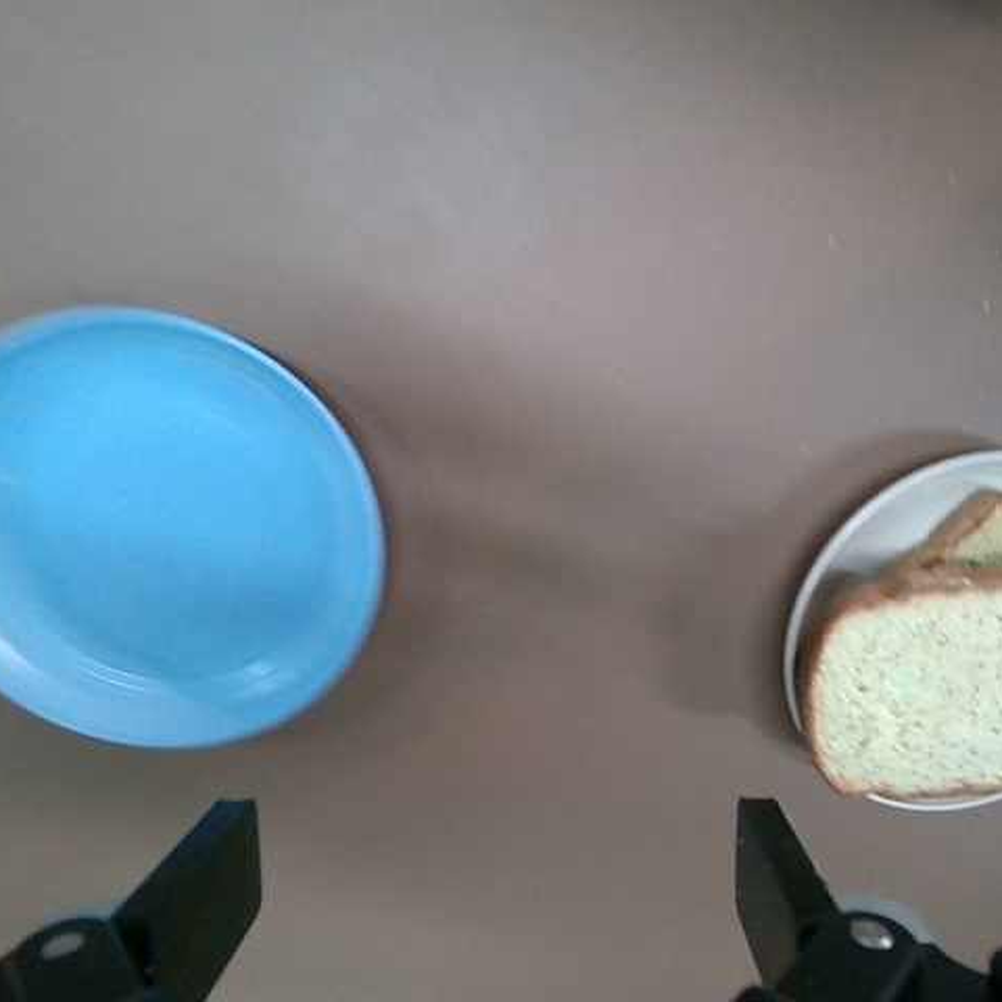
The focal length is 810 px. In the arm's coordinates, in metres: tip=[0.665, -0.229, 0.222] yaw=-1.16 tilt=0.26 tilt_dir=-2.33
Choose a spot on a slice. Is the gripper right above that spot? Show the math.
Slice: at (950, 679)
Where the gripper would land: (478, 483)
Error right in the picture ~ 0.236 m
Error up in the picture ~ -0.105 m
Picture right, in the arm's axes = (cos(yaw), sin(yaw)) = (cos(-1.16), sin(-1.16)) = (0.399, -0.917)
Picture up, in the arm's axes = (-sin(yaw), cos(yaw)) = (0.917, 0.399)
Move = error right * picture right + error up * picture up = 0.236 * (0.399, -0.917) + (-0.105) * (0.917, 0.399) = (-0.002, -0.258) m
New position = tip + move = (0.665, -0.229) + (-0.002, -0.258) = (0.663, -0.487) m
Length of the move = sqrt((-0.002)**2 + (-0.258)**2) = 0.258 m
Lined up (within 0.02 m)? 0.258 >= 0.02, so no
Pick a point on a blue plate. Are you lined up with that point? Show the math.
Blue plate: at (138, 522)
Where the gripper would land: (478, 483)
Error right in the picture ~ -0.157 m
Error up in the picture ~ -0.009 m
Picture right, in the arm's axes = (cos(yaw), sin(yaw)) = (cos(-1.16), sin(-1.16)) = (0.399, -0.917)
Picture up, in the arm's axes = (-sin(yaw), cos(yaw)) = (0.917, 0.399)
Move = error right * picture right + error up * picture up = -0.157 * (0.399, -0.917) + (-0.009) * (0.917, 0.399) = (-0.071, 0.140) m
New position = tip + move = (0.665, -0.229) + (-0.071, 0.140) = (0.594, -0.089) m
Length of the move = sqrt((-0.071)**2 + 0.140**2) = 0.157 m
Lined up (within 0.02 m)? 0.157 >= 0.02, so no
